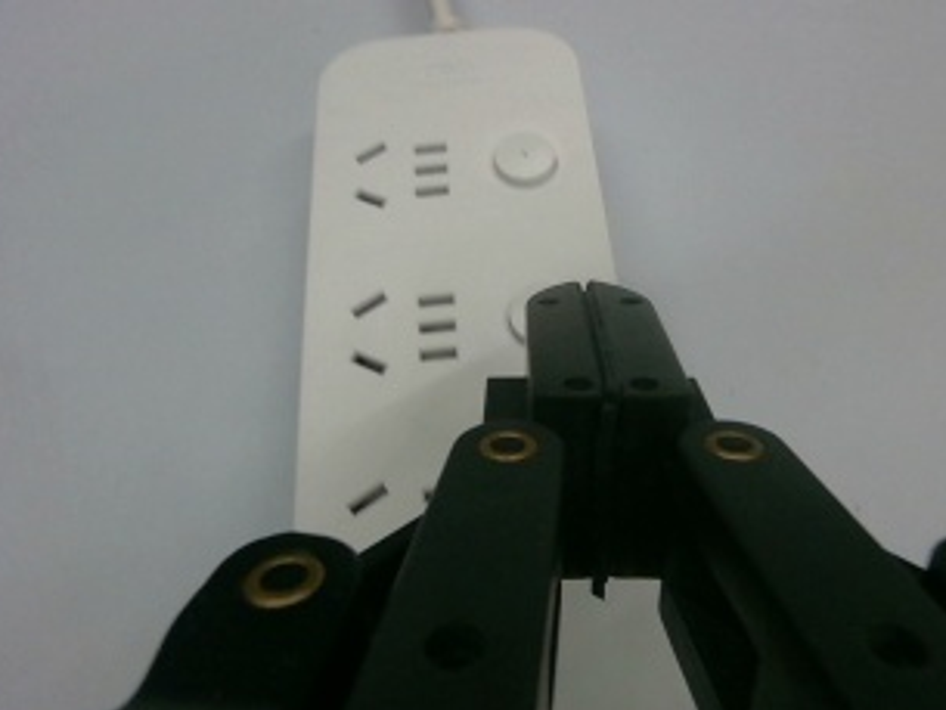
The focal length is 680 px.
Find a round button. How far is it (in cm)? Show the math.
Pixel: (525, 153)
Edge pixels: (494, 159), (556, 159)
Apparent size = 556 - 494 = 62 px
Real size ≈ 1.5 cm
Depth = focal length * real size / apparent size = 680 * 1.5 / 62 = 16.5 cm
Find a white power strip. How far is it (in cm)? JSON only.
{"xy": [457, 181], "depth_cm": 16.2}
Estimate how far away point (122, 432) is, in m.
0.167
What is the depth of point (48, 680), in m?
0.144
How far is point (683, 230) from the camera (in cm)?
18.9
